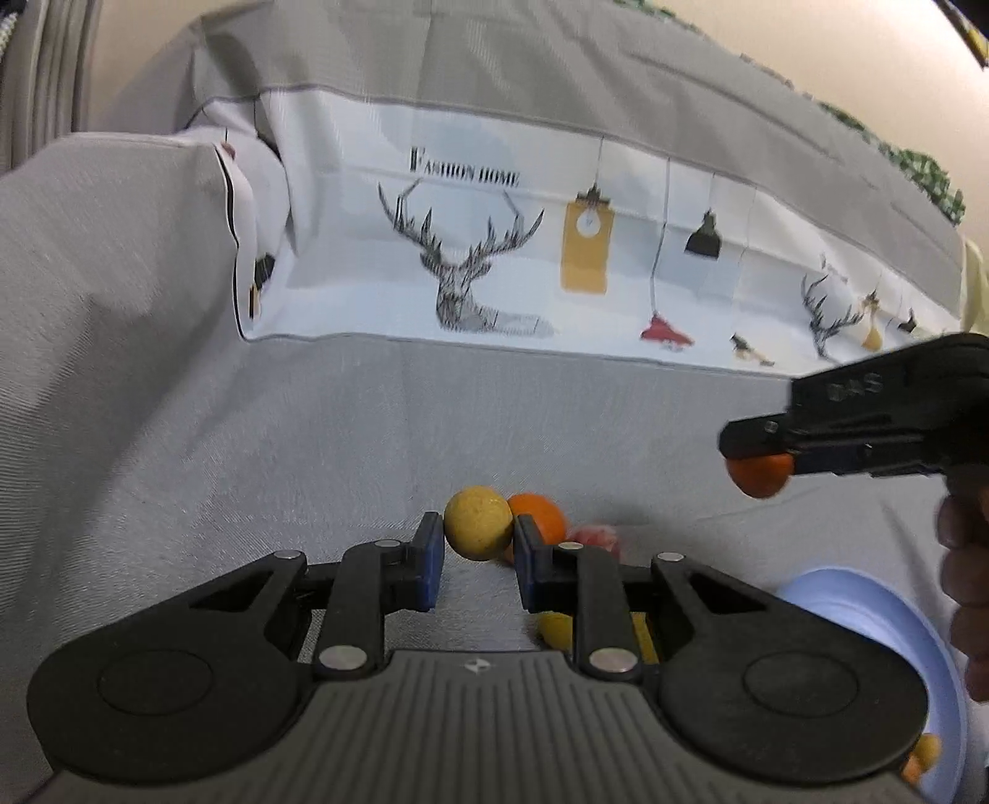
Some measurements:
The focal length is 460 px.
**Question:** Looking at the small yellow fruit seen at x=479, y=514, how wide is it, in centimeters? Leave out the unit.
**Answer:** 2.1

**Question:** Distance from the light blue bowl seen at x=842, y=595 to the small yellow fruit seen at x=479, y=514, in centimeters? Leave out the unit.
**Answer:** 25.8

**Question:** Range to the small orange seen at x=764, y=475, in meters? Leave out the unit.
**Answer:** 0.187

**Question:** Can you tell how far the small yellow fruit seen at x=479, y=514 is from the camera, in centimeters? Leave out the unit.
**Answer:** 14.0

